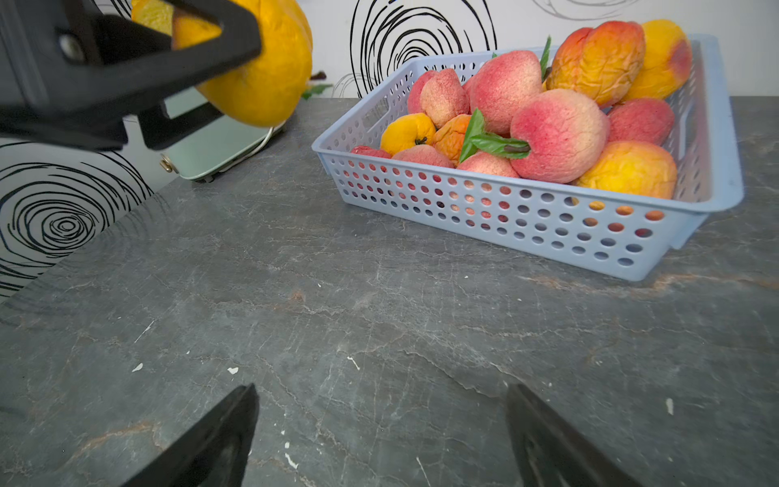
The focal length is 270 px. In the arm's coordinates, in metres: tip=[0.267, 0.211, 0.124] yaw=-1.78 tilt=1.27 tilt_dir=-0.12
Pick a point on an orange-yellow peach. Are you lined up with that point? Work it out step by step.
Orange-yellow peach: pixel (599, 58)
Spot straight below the gripper: (430, 461)
Offset right in the image ≈ 0.187 m
Offset up in the image ≈ 0.233 m
Image right, in the arm's axes = (cos(yaw), sin(yaw)) = (cos(-1.78), sin(-1.78)) = (-0.208, -0.978)
Image up, in the arm's axes = (-sin(yaw), cos(yaw)) = (0.978, -0.208)
Move = offset right * image right + offset up * image up = 0.187 * (-0.208, -0.978) + 0.233 * (0.978, -0.208) = (0.189, -0.231) m
Goal = tip + move = (0.267, 0.211) + (0.189, -0.231) = (0.456, -0.020) m
Distance to move = sqrt(0.189^2 + (-0.231)^2) = 0.298 m
Lined up (within 0.02 m)? 0.298 >= 0.02, so no
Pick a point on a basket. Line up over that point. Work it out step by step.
Basket: pixel (542, 218)
Spot straight below the gripper: (430, 461)
Offset right in the image ≈ 0.112 m
Offset up in the image ≈ 0.134 m
Image right, in the arm's axes = (cos(yaw), sin(yaw)) = (cos(-1.78), sin(-1.78)) = (-0.208, -0.978)
Image up, in the arm's axes = (-sin(yaw), cos(yaw)) = (0.978, -0.208)
Move = offset right * image right + offset up * image up = 0.112 * (-0.208, -0.978) + 0.134 * (0.978, -0.208) = (0.108, -0.137) m
Goal = tip + move = (0.267, 0.211) + (0.108, -0.137) = (0.375, 0.074) m
Distance to move = sqrt(0.108^2 + (-0.137)^2) = 0.174 m
Lined up before moving (within 0.02 m)? 0.174 >= 0.02, so no
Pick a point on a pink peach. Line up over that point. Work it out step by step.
Pink peach: pixel (444, 97)
Spot straight below the gripper: (430, 461)
Offset right in the image ≈ 0.068 m
Offset up in the image ≈ 0.316 m
Image right, in the arm's axes = (cos(yaw), sin(yaw)) = (cos(-1.78), sin(-1.78)) = (-0.208, -0.978)
Image up, in the arm's axes = (-sin(yaw), cos(yaw)) = (0.978, -0.208)
Move = offset right * image right + offset up * image up = 0.068 * (-0.208, -0.978) + 0.316 * (0.978, -0.208) = (0.295, -0.132) m
Goal = tip + move = (0.267, 0.211) + (0.295, -0.132) = (0.562, 0.079) m
Distance to move = sqrt(0.295^2 + (-0.132)^2) = 0.323 m
Lined up before moving (within 0.02 m)? 0.323 >= 0.02, so no
